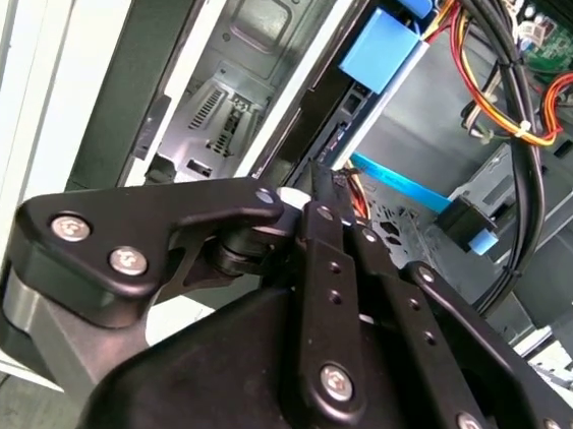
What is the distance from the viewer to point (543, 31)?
10.19 inches

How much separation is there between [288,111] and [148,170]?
0.066 metres

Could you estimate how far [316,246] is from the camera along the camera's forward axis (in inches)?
3.82

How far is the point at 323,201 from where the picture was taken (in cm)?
13.7

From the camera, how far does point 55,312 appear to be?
6.9cm

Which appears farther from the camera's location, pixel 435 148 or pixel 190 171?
pixel 435 148

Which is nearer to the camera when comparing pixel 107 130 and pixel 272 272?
pixel 272 272

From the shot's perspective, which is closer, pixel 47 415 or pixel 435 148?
pixel 435 148

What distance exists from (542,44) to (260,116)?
20.9 centimetres

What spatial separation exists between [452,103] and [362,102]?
18.8 cm

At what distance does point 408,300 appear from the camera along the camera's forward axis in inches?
3.74

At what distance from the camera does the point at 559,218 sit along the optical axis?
24.6cm

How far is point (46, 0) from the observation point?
0.978 ft

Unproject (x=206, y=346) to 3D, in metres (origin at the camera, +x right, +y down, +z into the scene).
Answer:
(-0.014, 0.022, 0.068)

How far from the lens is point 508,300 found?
251 mm

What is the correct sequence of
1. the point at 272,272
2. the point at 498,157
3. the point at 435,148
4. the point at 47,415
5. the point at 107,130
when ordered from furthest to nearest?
the point at 47,415 → the point at 435,148 → the point at 498,157 → the point at 107,130 → the point at 272,272

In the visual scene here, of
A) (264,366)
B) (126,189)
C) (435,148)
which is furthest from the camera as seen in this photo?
(435,148)

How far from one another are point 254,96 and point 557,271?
257 millimetres

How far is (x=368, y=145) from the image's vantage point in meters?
0.343

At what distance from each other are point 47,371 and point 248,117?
22.9 centimetres

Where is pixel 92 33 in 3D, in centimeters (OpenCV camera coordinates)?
(-14.9, -13.9, 30.9)

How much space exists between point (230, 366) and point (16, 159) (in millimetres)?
384

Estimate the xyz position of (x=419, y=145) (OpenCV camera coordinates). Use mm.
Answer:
(114, -59, 342)
